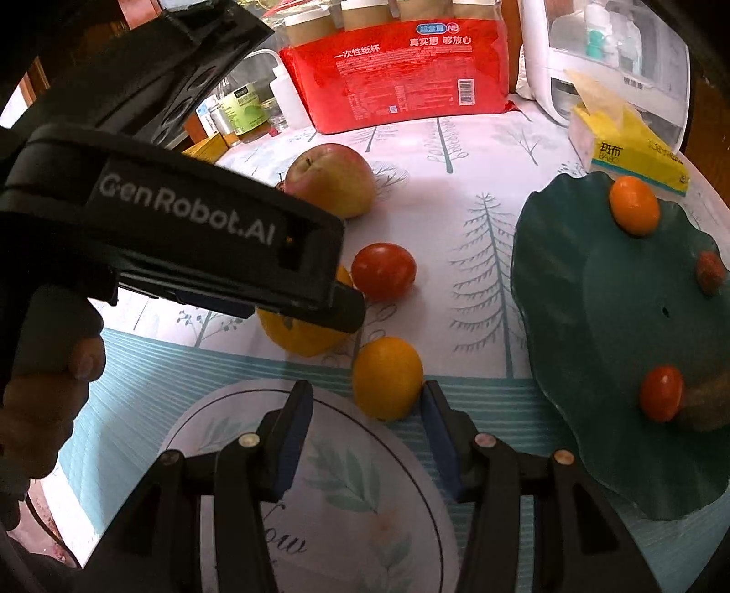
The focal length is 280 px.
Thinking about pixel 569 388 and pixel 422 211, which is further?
pixel 422 211

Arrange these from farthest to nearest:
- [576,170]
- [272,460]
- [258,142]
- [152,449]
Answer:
[258,142] → [576,170] → [152,449] → [272,460]

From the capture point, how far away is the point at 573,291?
0.411 ft

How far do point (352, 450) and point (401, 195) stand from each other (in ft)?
0.63

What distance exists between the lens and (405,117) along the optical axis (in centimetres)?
30.2

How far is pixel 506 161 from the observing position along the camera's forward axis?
213 mm

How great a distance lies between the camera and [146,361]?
0.632 feet

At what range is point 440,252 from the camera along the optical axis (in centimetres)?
17.2

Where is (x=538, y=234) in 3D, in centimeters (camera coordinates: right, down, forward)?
(10.0, -4.6, 13.5)

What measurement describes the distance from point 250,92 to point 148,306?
16.83 inches

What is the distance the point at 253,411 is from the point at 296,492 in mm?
54

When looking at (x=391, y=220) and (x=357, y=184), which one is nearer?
(x=357, y=184)

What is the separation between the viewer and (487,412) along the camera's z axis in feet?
0.38

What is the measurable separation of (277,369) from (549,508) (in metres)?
0.15

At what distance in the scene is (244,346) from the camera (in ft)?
0.56

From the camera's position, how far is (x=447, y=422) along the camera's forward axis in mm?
87

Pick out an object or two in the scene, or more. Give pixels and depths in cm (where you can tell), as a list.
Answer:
- small yellow-orange fruit [387,377]: 11.0 cm
- yellow tissue box [629,146]
- yellow fruit [300,337]: 13.1 cm
- white appliance [607,59]
- green leaf plate [593,346]: 10.8 cm

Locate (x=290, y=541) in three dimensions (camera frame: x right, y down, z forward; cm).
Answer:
(-3.8, 11.4, 10.1)
